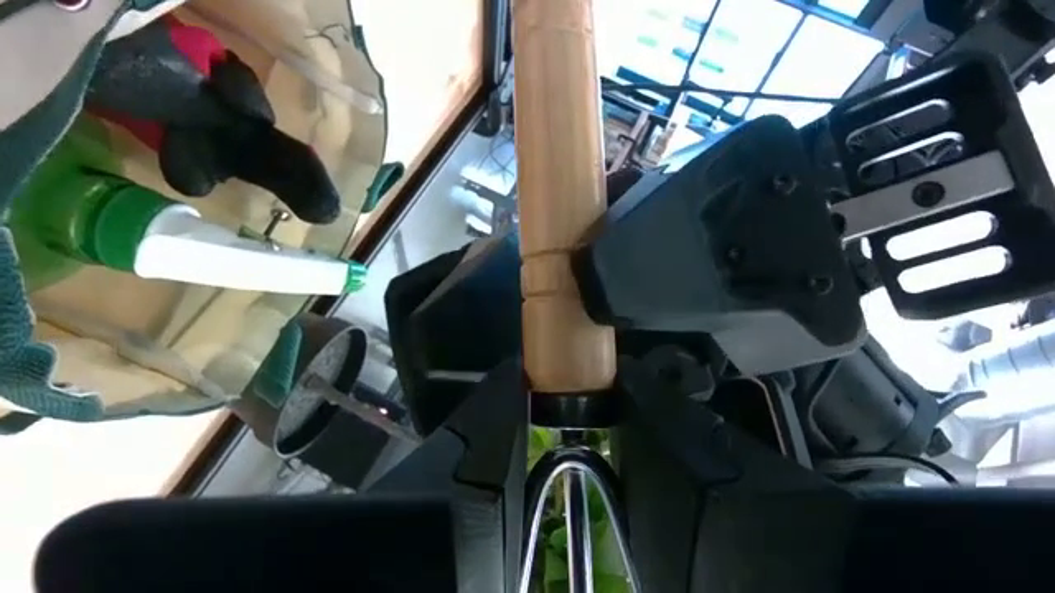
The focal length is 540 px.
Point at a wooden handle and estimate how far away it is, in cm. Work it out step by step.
Location: (553, 165)
Edge pixels: (518, 210), (605, 205)
Size in pixels = sqrt((605 - 518)^2 + (210 - 205)^2) = 87 px
Real size: about 1.6 cm
Distance from the camera = focal length * real size / size in pixels = 540 * 1.6 / 87 = 9.9 cm
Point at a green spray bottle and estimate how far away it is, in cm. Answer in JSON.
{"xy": [182, 247], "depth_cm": 16.1}
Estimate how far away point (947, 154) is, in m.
0.130
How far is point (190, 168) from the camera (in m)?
0.194
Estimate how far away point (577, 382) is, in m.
0.093
